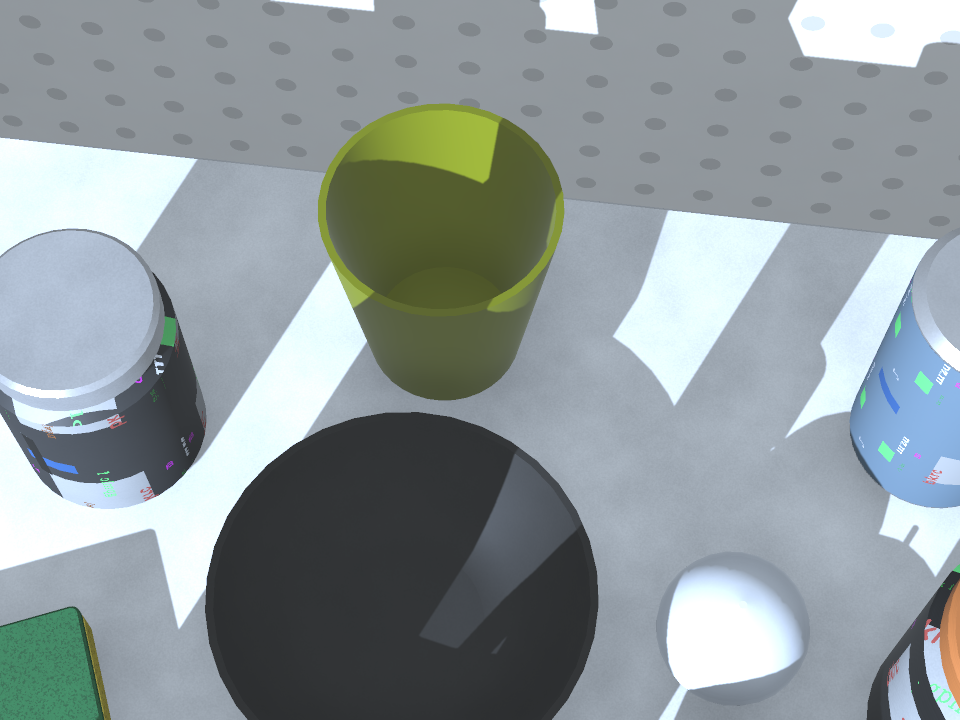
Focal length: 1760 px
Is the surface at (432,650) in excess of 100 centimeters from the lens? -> no
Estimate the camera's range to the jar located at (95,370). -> It's roughly 61.3 centimeters from the lens.
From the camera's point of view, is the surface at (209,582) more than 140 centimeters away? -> no
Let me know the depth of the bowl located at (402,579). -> Roughly 68.9 centimeters.
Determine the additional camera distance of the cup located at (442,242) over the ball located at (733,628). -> Around 10.7 centimeters, I think.
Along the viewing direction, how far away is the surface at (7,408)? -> That's 62.8 centimeters.
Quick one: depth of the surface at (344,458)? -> Approximately 68.5 centimeters.
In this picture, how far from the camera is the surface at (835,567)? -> Roughly 69.6 centimeters.
